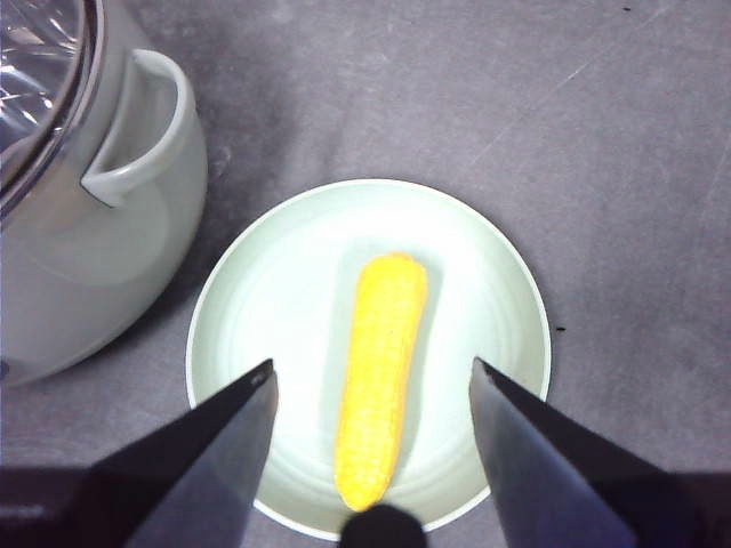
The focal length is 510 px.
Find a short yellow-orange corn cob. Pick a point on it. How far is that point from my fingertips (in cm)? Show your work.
Where the fingertips would meet: pixel (374, 371), depth ≈ 13.4 cm
Short yellow-orange corn cob: pixel (380, 377), depth ≈ 26.3 cm
Forward = object depth - fingertip depth = 26.3 - 13.4 = 12.9 cm
Right of the fingertips ≈ 0.3 cm
Down from the fingertips ≈ 2.8 cm
Total distance = √(forward² + right² + down²) = √(12.9² + 0.3² + 2.8²) = 13.2 cm
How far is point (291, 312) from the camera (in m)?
0.316
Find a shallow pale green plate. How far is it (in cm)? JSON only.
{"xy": [273, 297], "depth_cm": 31.9}
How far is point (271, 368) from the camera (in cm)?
12.5
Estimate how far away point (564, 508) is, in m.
0.083
